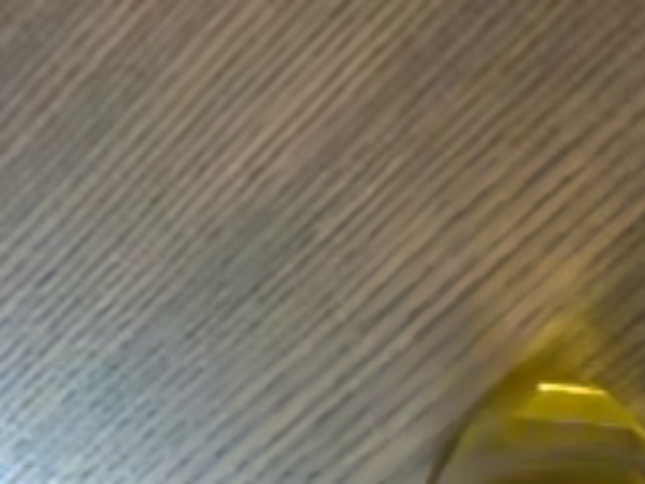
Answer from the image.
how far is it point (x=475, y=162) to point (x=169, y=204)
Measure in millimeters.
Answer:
Roughly 56 mm in a straight line.
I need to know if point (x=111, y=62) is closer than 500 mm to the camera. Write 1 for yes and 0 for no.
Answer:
1
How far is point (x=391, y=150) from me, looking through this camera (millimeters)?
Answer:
The depth is 191 mm.
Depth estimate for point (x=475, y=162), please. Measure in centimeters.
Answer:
Depth: 18.8 cm.
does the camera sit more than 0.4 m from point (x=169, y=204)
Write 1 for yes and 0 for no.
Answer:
0
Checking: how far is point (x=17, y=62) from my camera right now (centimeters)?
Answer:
Depth: 20.2 cm.
